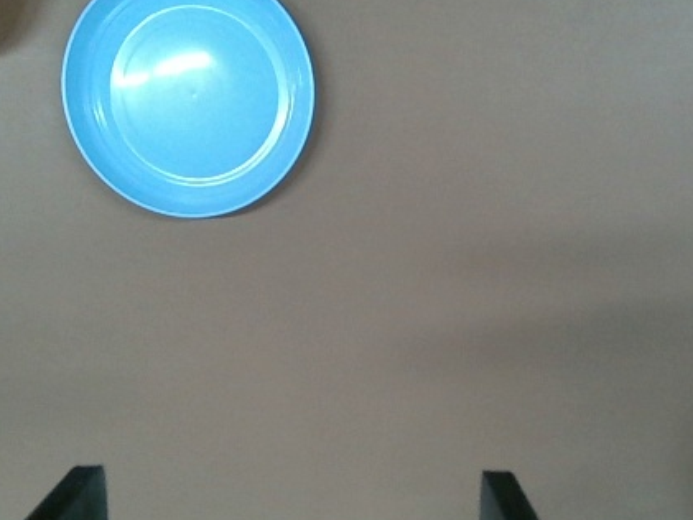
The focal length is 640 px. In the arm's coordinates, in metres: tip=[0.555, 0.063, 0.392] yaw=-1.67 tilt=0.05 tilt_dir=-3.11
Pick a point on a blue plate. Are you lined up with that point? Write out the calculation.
Blue plate: pixel (190, 88)
Going straight down, the gripper lands at: (321, 248)
Error right in the image ~ -0.105 m
Error up in the image ~ 0.134 m
Image right, in the arm's axes = (cos(yaw), sin(yaw)) = (cos(-1.67), sin(-1.67)) = (-0.099, -0.995)
Image up, in the arm's axes = (-sin(yaw), cos(yaw)) = (0.995, -0.099)
Move = error right * image right + error up * image up = -0.105 * (-0.099, -0.995) + 0.134 * (0.995, -0.099) = (0.144, 0.091) m
Goal = tip + move = (0.555, 0.063) + (0.144, 0.091) = (0.699, 0.154) m
Distance to move = sqrt(0.144**2 + 0.091**2) = 0.170 m
Lined up (within 0.02 m)? 0.170 >= 0.02, so no
